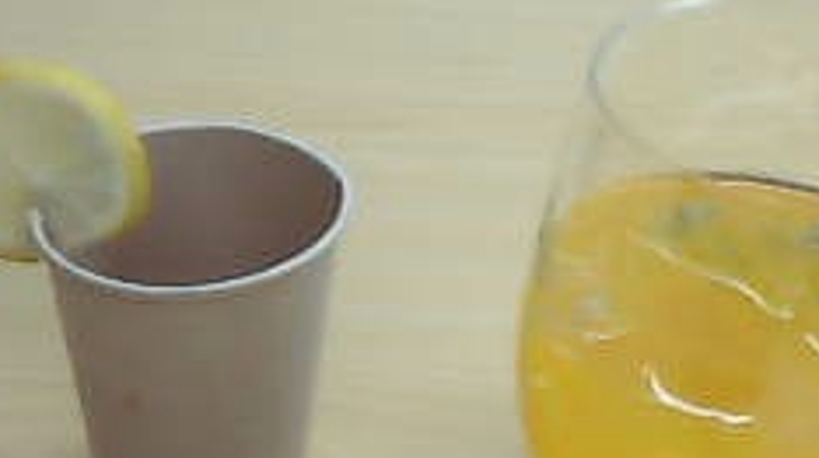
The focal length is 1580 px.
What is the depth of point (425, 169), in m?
0.58
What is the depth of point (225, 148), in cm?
41.5
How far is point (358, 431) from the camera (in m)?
0.46
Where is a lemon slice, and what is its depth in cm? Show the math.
Position in the image: (29, 152)
Edge pixels: (31, 61), (31, 260)
Size in the image = 260 - 61 = 199 px
Physical size ≈ 4.8 cm
Depth = focal length · physical size / size in the image = 1580 · 4.8 / 199 = 38.1 cm
